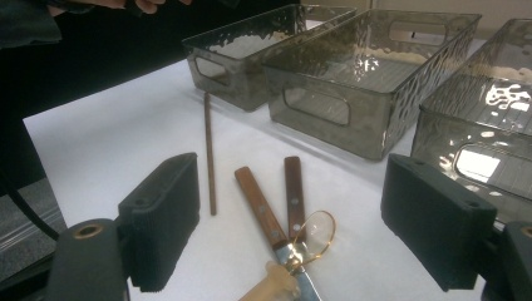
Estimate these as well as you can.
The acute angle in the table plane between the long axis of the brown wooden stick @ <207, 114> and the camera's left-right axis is 79 degrees.
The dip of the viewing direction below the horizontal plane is 38 degrees.
